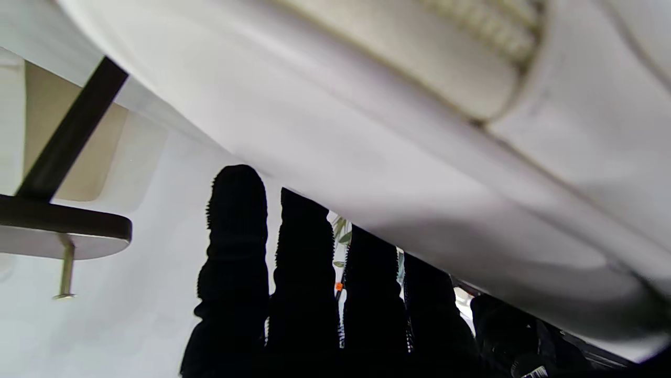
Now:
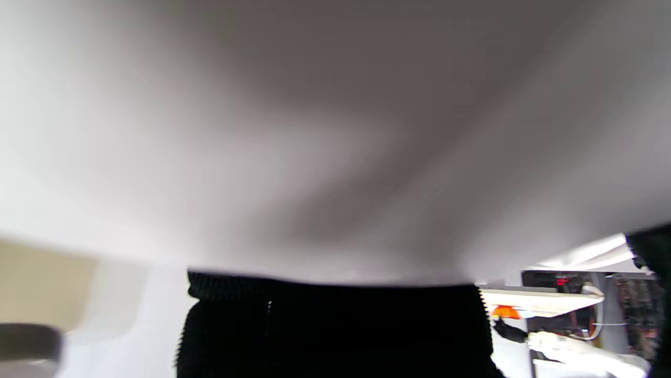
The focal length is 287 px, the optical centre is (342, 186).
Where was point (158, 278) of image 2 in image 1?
[157, 177]
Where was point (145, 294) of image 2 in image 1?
[145, 188]
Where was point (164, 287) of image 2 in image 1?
[161, 186]
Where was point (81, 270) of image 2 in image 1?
[98, 158]
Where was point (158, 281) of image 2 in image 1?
[157, 180]
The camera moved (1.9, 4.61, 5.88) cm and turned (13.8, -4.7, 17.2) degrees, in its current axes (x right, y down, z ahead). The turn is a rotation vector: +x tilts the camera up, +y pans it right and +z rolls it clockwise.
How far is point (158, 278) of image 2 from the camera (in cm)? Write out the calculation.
Match in image 1: (157, 177)
Lens distortion: small
With the camera's turn undone = (157, 177) rotated by (-13.8, 4.7, -17.2) degrees = (197, 297)
Disparity in x = 197 − 158 = 39 px
Pixels from centre = 197 − 342 = -145 px
Depth = (focal length × move right − pixels from centre × move ahead) / disparity = (287 × 1.9 − (-145) × 5.88) / 39 = (545.3 − (-852.6)) / 39 = 1397.9 / 39 = 35.8 cm
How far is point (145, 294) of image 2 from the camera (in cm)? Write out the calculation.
Match in image 1: (145, 188)
Lens distortion: small
With the camera's turn undone = (145, 188) rotated by (-13.8, 4.7, -17.2) degrees = (188, 312)
Disparity in x = 188 − 145 = 43 px
Pixels from centre = 188 − 342 = -154 px
Depth = (focal length × move right − pixels from centre × move ahead) / disparity = (287 × 1.9 − (-154) × 5.88) / 43 = (545.3 − (-905.52)) / 43 = 1450.82 / 43 = 33.7 cm
